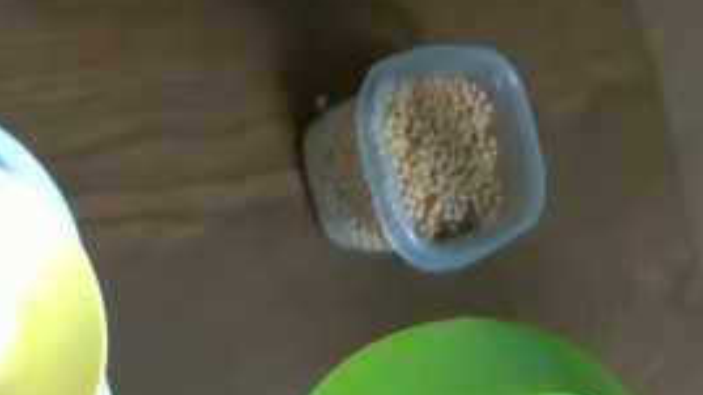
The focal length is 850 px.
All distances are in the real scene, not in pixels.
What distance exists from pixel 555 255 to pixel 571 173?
0.083 m

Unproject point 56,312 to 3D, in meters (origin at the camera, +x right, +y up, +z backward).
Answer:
(-0.105, -0.041, -0.293)

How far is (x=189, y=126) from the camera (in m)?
0.437

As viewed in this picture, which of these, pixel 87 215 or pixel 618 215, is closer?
pixel 87 215

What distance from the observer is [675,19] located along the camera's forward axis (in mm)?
899

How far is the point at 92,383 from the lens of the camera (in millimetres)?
281

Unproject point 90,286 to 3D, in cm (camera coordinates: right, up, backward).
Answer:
(-8.9, -3.0, -28.4)

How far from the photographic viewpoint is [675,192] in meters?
0.922

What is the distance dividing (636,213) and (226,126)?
1.694 ft

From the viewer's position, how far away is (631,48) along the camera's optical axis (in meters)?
0.895

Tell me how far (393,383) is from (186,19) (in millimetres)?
389

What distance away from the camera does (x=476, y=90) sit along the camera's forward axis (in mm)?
550

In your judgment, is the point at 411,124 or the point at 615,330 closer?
the point at 411,124

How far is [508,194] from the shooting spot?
55.0 centimetres

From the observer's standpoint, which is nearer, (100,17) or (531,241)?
(100,17)

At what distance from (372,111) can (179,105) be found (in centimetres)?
10.0

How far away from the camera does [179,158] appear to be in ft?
1.408

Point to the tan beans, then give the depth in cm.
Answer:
[440,153], 51.3 cm
